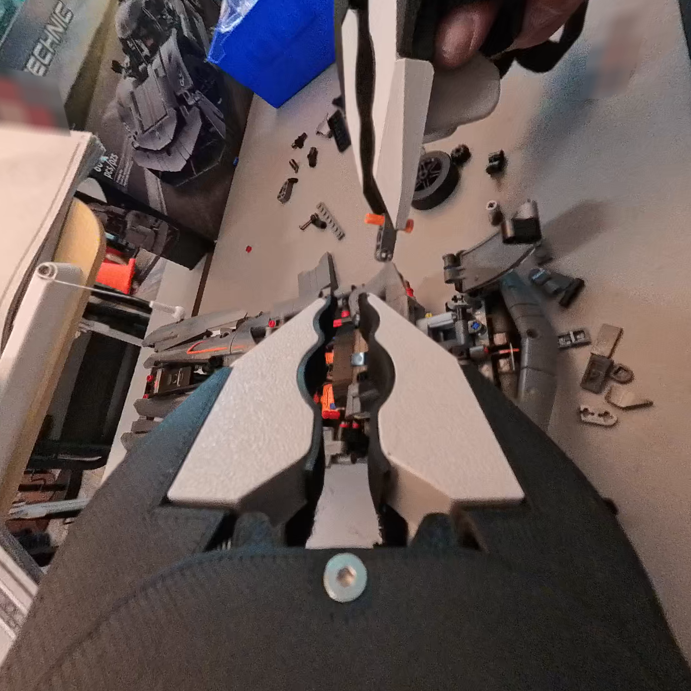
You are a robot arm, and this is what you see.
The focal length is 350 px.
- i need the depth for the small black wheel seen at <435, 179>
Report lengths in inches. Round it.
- 10 in.
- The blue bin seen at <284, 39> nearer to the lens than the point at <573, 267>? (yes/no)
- No.
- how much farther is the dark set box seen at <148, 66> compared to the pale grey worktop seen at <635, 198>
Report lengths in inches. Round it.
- 11 in.
